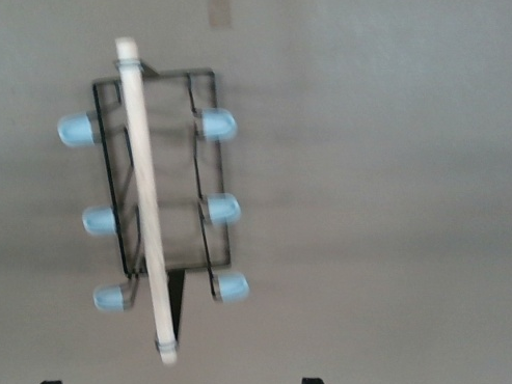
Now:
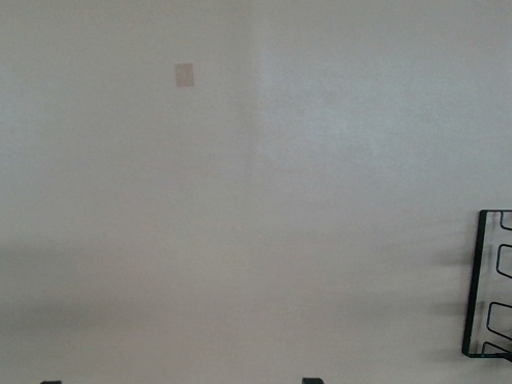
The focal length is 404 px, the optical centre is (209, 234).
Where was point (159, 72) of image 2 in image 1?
[188, 11]
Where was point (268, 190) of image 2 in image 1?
[320, 157]
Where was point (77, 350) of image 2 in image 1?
[106, 333]
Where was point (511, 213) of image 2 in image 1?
out of view
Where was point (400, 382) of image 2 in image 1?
[456, 364]
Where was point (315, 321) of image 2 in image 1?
[366, 302]
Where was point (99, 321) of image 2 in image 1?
[128, 304]
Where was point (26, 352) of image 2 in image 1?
[53, 336]
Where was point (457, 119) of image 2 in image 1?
out of view
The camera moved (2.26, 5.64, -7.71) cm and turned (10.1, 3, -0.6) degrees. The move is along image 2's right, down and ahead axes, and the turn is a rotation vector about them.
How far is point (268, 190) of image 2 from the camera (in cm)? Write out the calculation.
In image 1: (320, 157)
Lens distortion: small
Corrected for the turn = (320, 157) rotated by (-10.1, -3, 0.6) degrees = (296, 231)
Disparity in y = 231 - 190 = 41 px
Pixels from centre = 231 - 234 = -3 px
Depth = (focal length * move down - pixels from centre * move ahead) / disparity = (404 * 5.64 - (-3) * (-7.71)) / 41 = (2278.56 - 23.13) / 41 = 2255.43 / 41 = 55.0 cm
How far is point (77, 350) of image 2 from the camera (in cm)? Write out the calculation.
In image 1: (106, 333)
Lens distortion: small
Corrected for the turn = (106, 333) rotated by (-10.1, -3, 0.6) degrees = (74, 414)
Disparity in y = 414 - 350 = 64 px
Pixels from centre = 414 - 234 = 180 px
Depth = (focal length * move down - pixels from centre * move ahead) / disparity = (404 * 5.64 - 180 * (-7.71)) / 64 = (2278.56 - (-1387.8)) / 64 = 3666.36 / 64 = 57.3 cm
